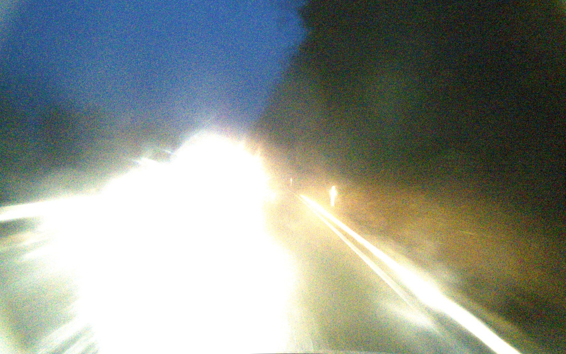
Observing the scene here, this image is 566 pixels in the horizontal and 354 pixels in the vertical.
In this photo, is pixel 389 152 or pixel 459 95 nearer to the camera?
pixel 459 95

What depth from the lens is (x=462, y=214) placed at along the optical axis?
10.6 metres

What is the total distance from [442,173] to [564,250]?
35.3 feet

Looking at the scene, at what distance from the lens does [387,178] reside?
85.6 ft

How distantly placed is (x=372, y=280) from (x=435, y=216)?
5.35 metres

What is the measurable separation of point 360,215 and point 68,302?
1306 cm

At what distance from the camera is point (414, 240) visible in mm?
10851

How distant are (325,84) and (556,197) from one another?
31781 millimetres

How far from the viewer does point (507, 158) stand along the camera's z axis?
1210 cm

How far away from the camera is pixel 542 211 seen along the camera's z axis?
8.04 m

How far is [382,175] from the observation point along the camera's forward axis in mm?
28654

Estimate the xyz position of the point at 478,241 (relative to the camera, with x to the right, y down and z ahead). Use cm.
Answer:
(345, 116, 862)

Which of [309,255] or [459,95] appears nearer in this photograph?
[309,255]

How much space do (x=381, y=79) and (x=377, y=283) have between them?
19977 mm

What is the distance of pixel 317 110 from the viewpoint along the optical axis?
46090mm

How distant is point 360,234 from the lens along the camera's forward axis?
459 inches

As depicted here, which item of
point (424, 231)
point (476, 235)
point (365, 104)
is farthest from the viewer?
point (365, 104)

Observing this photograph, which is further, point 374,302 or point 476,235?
point 476,235

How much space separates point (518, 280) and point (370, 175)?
80.5ft

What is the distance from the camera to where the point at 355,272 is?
7.83m

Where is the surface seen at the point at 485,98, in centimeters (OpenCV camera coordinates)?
(582, -213, 1403)

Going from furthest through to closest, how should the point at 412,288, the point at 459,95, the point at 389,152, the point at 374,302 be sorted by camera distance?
the point at 389,152 → the point at 459,95 → the point at 412,288 → the point at 374,302

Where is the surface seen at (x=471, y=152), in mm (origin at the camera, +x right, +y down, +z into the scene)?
(5788, -654, 14987)
